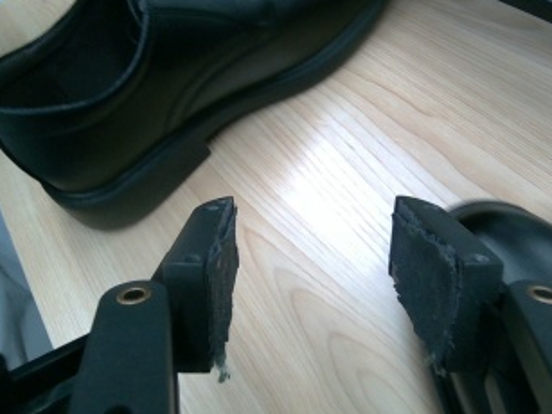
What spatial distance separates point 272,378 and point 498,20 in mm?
261

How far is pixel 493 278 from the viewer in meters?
0.07

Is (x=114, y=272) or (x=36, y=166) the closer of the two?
(x=36, y=166)

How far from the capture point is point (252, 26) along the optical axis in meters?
0.21

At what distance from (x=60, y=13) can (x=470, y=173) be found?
1.307 ft

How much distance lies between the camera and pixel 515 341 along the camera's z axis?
6.2 centimetres

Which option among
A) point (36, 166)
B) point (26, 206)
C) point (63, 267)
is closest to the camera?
point (36, 166)

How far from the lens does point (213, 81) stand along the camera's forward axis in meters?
0.21

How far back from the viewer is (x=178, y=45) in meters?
0.19

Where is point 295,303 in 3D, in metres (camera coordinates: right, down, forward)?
(0.010, 0.050, 0.203)

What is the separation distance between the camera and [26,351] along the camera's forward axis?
236 mm

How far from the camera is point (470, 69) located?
240 mm

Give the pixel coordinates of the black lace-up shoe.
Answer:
(164, 72)

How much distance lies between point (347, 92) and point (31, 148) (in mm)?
183

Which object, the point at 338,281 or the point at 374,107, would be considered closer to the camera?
the point at 338,281

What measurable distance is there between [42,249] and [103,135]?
0.369ft

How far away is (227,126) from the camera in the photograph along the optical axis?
0.27 m

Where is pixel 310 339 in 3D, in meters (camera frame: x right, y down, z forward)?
(0.017, 0.065, 0.193)
